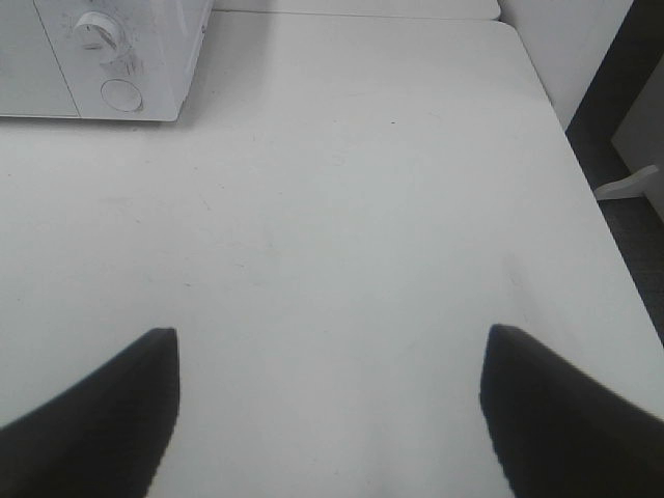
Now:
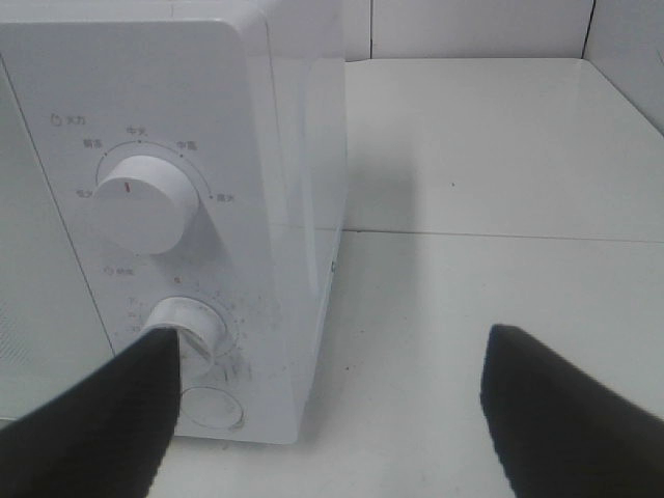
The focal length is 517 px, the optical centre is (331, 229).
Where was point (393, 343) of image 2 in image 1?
[245, 79]
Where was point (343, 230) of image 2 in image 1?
[214, 9]
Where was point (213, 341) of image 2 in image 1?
[117, 38]
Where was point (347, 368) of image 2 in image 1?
[212, 92]
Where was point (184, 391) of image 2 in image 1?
[103, 83]
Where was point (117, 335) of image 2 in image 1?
[57, 42]
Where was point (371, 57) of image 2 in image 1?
out of view
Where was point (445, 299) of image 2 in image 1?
[283, 55]
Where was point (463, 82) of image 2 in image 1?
out of view
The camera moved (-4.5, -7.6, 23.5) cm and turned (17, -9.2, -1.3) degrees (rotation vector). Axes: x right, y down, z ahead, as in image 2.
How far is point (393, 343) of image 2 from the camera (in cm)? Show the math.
Same point in image 1: (245, 79)
Lens distortion: small
Without the rotation = (245, 79) rotated by (-17, 9.2, 1.3) degrees = (333, 237)
Parallax in y = 237 - 343 = -106 px
Pixels from centre = 237 - 229 = 8 px
Depth = (focal length × move down - pixels from centre × move ahead) / parallax = (517 × (-7.6) - 8 × 23.5) / (-106) = (-3929.2 - 188) / (-106) = -4117.2 / (-106) = 38.8 cm
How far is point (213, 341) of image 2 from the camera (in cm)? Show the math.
Same point in image 1: (117, 38)
Lens distortion: small
Without the rotation = (117, 38) rotated by (-17, 9.2, 1.3) degrees = (221, 201)
Parallax in y = 201 - 341 = -140 px
Pixels from centre = 201 - 229 = -28 px
Depth = (focal length × move down - pixels from centre × move ahead) / parallax = (517 × (-7.6) - (-28) × 23.5) / (-140) = (-3929.2 - (-658)) / (-140) = -3271.2 / (-140) = 23.4 cm
